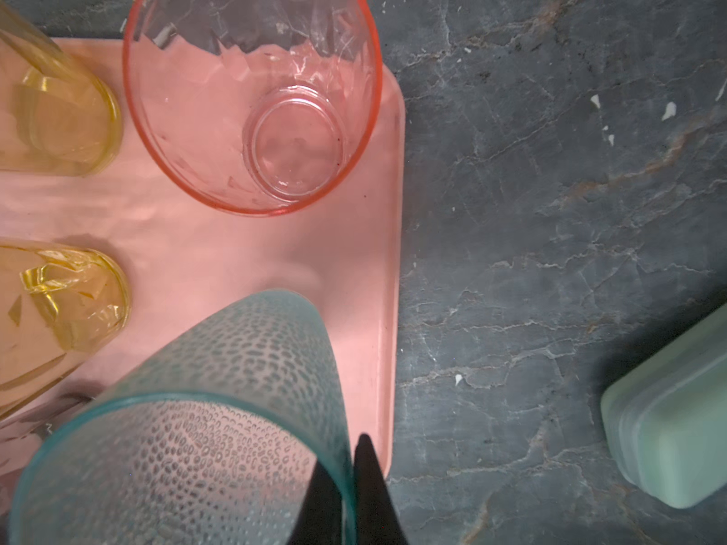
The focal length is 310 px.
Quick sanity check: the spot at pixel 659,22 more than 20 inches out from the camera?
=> Nope.
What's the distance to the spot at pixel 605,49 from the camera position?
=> 7.6 inches.
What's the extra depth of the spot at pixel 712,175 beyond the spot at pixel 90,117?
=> 2.1 inches.
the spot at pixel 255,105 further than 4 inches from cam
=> Yep.
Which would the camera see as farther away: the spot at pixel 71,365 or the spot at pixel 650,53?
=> The spot at pixel 650,53.
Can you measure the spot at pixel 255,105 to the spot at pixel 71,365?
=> 6.5 inches.
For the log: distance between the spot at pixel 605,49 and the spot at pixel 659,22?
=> 1.3 inches.
